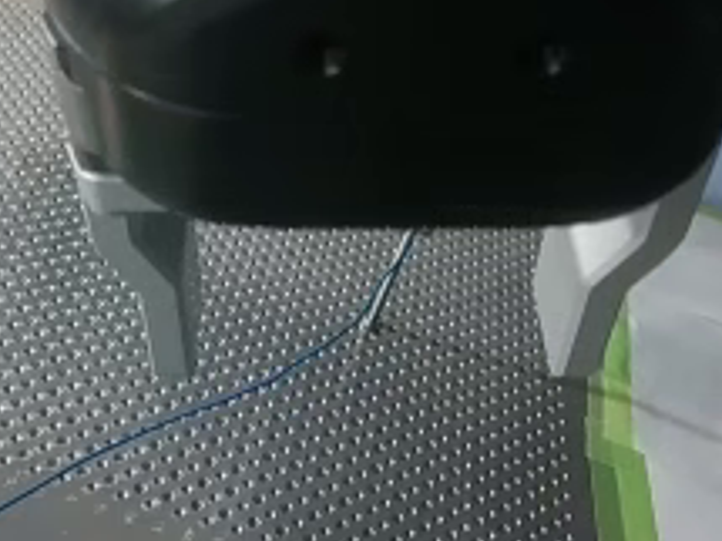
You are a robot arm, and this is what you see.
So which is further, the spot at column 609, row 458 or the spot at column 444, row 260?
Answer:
The spot at column 444, row 260.
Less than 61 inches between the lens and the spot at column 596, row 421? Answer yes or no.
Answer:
Yes.
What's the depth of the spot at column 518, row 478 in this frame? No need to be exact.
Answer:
31 inches.
